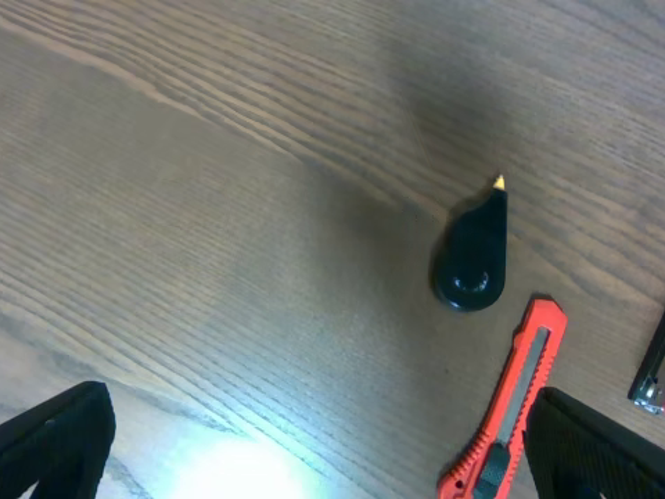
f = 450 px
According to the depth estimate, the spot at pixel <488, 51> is thirty-five centimetres from the camera.
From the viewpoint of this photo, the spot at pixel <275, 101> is thirty-four centimetres away.
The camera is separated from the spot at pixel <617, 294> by thirty-one centimetres.
